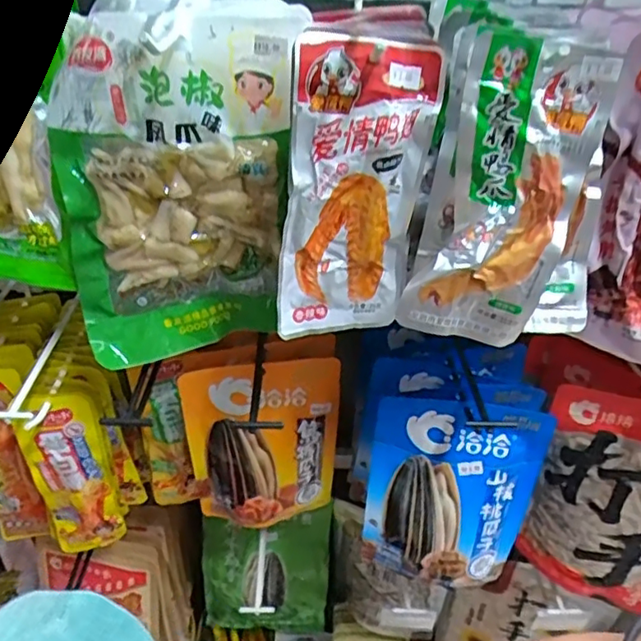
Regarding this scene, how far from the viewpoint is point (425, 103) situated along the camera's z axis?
0.37 m

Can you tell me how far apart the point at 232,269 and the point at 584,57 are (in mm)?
292

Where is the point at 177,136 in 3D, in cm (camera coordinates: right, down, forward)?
(-10.2, -13.2, 42.5)

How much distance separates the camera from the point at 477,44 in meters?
0.34

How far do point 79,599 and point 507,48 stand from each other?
1.289ft

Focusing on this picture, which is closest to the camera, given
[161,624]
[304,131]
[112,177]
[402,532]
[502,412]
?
[304,131]

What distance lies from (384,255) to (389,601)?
2.124ft

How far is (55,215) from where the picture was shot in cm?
47.6

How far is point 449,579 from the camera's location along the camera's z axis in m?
0.59

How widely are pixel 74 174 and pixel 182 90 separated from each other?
0.358 feet

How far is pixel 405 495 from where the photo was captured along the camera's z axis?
0.56 metres

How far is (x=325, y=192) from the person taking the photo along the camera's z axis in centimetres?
37.3

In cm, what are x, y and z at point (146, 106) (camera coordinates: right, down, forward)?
(-12.4, -15.3, 42.2)

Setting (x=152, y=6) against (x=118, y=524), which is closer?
(x=152, y=6)

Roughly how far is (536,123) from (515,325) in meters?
0.13

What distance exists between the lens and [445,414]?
1.740 ft

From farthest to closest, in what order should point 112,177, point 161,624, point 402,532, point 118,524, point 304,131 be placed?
point 161,624, point 118,524, point 402,532, point 112,177, point 304,131

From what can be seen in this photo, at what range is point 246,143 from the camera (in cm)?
43.2

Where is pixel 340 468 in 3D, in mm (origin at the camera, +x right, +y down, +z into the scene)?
(28, 205, 824)

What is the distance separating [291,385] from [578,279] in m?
0.28

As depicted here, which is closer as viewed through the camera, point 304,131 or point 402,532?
point 304,131

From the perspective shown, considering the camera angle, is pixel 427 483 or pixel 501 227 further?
pixel 427 483

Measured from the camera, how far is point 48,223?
47.8cm
